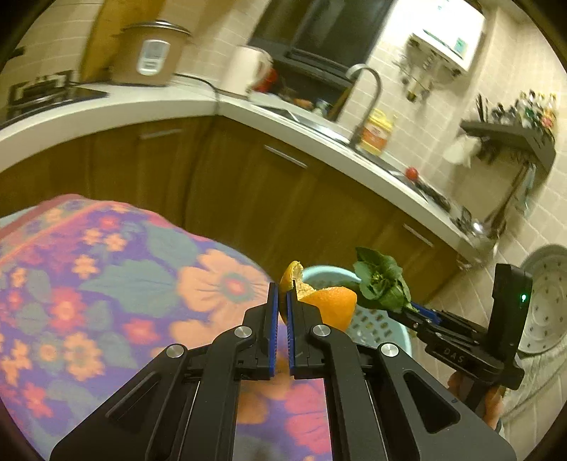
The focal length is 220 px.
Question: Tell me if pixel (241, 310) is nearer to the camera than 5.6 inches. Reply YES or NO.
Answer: NO

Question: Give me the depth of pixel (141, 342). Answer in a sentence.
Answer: From the viewpoint of this photo, pixel (141, 342) is 5.6 inches away.

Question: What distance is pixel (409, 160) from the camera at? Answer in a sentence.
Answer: The camera sees pixel (409, 160) at a depth of 39.2 inches.

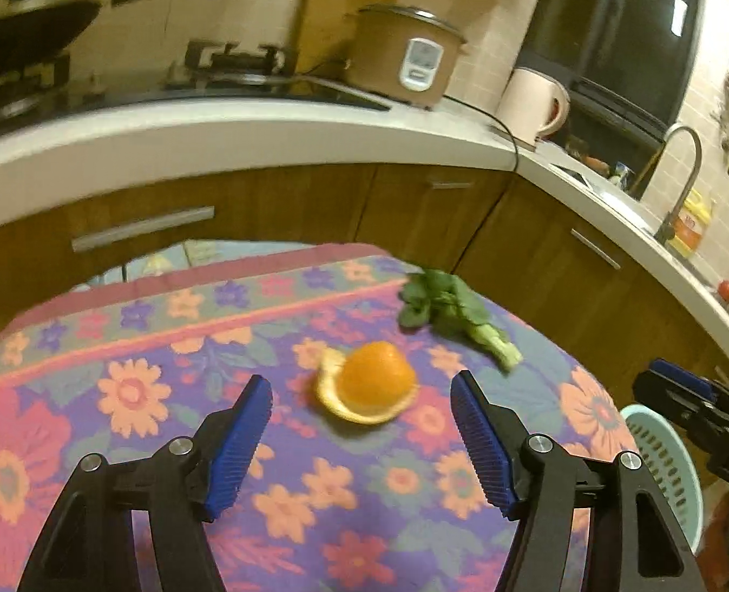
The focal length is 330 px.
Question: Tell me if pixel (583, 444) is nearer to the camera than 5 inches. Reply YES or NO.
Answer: NO

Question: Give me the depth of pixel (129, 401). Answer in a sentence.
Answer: From the viewpoint of this photo, pixel (129, 401) is 6.2 inches away.

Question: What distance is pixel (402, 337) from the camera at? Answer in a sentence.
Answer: The camera sees pixel (402, 337) at a depth of 10.1 inches.

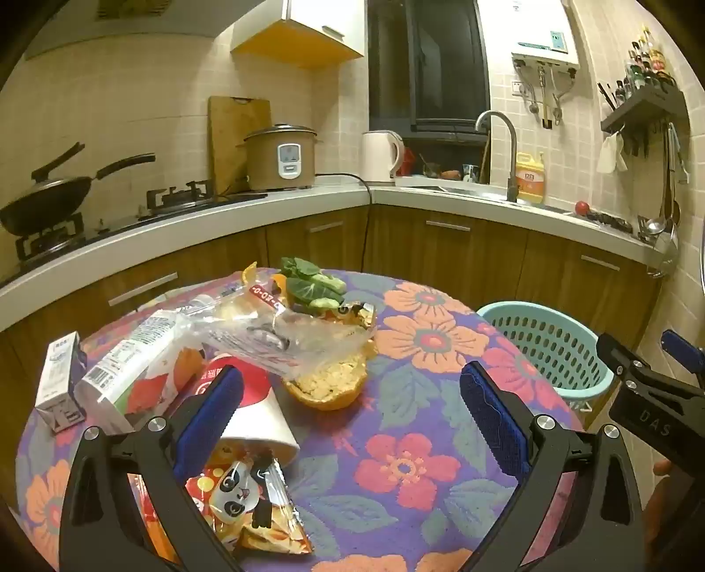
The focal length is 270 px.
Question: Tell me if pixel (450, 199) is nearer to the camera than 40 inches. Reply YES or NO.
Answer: YES

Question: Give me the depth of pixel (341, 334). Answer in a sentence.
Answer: From the viewpoint of this photo, pixel (341, 334) is 7.6 inches away.

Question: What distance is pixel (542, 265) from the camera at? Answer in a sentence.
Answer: The camera sees pixel (542, 265) at a depth of 25.5 inches.

